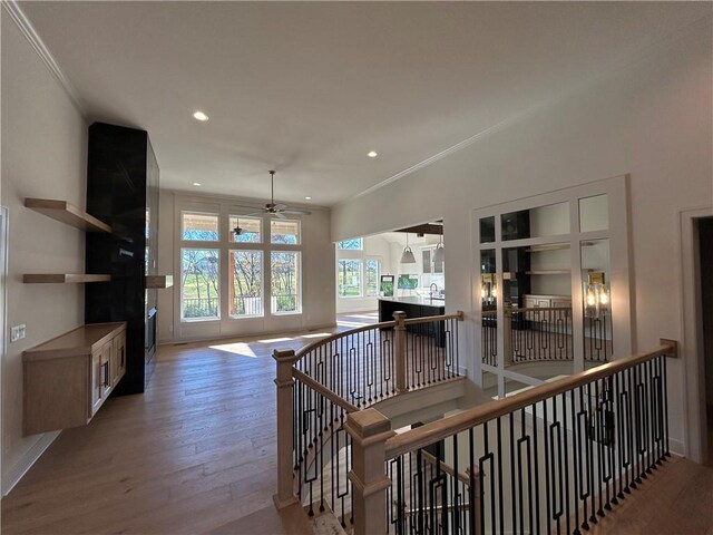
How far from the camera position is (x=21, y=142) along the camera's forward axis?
2.48 metres

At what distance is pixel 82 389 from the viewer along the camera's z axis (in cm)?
264

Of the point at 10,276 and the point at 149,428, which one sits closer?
the point at 10,276

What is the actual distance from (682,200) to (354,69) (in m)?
3.05

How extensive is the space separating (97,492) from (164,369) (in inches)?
121

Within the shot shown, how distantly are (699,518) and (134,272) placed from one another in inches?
224

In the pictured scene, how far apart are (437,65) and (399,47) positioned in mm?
443

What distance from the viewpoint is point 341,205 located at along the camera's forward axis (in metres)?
8.48

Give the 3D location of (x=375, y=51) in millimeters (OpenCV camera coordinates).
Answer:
(169, -1871, 2752)

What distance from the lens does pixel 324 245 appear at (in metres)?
9.00

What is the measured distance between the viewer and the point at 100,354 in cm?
296

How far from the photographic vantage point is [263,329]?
26.7 ft

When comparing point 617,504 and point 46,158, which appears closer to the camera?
point 617,504

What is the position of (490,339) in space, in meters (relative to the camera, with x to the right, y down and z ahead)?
(1.84, 0.98, 4.34)

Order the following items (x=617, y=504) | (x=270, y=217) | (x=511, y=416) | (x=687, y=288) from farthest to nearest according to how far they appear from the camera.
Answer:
1. (x=270, y=217)
2. (x=687, y=288)
3. (x=617, y=504)
4. (x=511, y=416)

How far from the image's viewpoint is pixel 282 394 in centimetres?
229

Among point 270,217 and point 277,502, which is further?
point 270,217

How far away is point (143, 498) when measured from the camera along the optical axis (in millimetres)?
2273

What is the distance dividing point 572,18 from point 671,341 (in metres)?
2.74

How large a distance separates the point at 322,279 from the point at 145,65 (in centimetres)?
652

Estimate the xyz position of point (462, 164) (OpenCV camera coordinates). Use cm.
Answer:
(158, -153, 471)

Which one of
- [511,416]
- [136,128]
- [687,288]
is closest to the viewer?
[511,416]

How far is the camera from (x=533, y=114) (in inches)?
148
